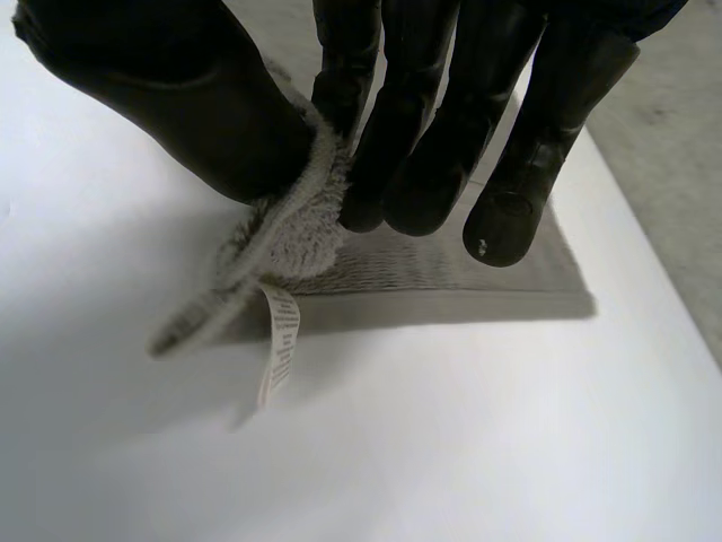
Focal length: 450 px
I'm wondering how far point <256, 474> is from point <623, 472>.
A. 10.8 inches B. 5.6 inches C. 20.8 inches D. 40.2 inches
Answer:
A
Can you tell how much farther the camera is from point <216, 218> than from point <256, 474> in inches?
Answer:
1.0 inches
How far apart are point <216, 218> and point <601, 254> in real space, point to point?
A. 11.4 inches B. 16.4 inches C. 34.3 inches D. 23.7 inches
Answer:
B
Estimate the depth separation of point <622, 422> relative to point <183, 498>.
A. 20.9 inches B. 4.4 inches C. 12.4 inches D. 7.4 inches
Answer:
D
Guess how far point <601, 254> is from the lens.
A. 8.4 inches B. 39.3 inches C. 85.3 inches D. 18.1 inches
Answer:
D
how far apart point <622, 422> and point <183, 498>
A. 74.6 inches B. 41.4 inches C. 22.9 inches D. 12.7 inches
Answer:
D
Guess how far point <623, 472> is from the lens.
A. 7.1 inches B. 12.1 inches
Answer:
B
